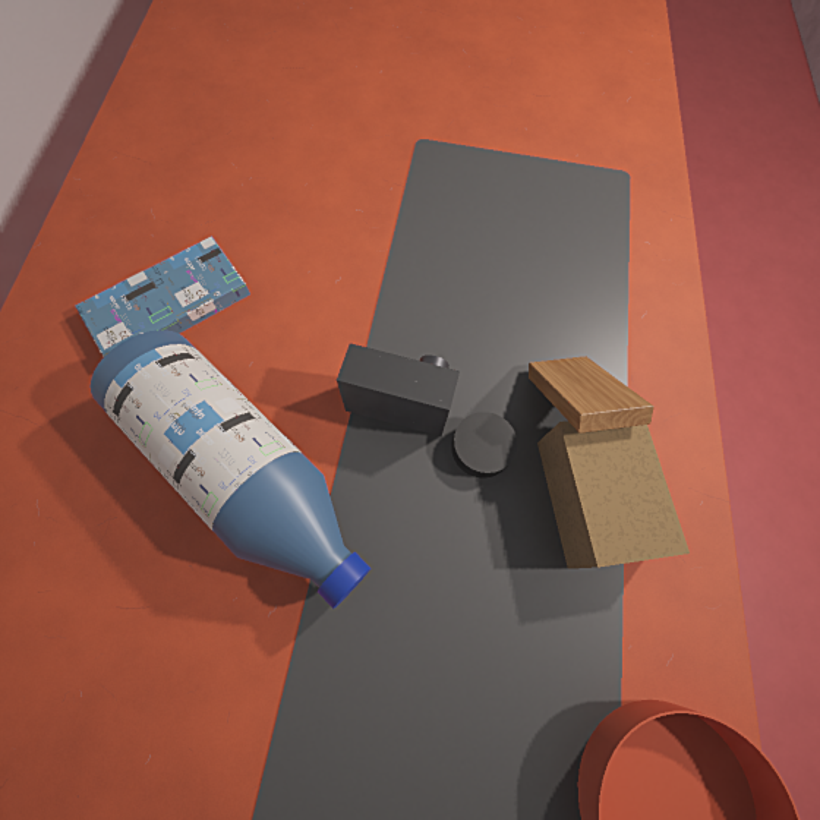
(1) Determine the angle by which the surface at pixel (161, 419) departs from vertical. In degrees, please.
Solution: 74
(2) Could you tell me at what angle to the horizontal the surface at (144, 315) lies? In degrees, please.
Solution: 0
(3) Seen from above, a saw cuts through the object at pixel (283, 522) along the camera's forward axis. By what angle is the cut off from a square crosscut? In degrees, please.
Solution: 43
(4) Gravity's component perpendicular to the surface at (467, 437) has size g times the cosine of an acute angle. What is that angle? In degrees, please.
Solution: 0
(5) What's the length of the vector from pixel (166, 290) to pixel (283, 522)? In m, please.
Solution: 0.216
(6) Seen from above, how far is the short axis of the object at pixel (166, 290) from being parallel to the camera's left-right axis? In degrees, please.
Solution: 50
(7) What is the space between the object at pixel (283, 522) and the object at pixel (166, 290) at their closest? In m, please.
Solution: 0.033
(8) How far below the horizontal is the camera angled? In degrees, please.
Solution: 70
